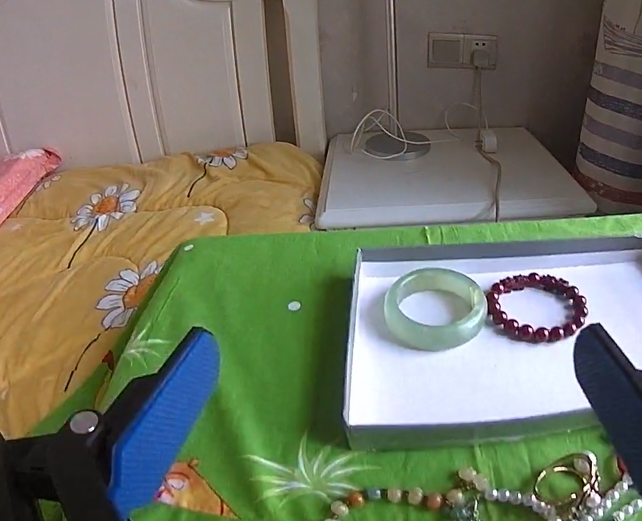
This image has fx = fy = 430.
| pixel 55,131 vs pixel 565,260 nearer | pixel 565,260 |
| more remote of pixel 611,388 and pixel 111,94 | pixel 111,94 |
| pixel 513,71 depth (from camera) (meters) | 0.925 |
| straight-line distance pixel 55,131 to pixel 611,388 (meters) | 1.392 |
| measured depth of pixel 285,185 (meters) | 0.884 |
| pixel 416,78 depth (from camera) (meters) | 0.965 |
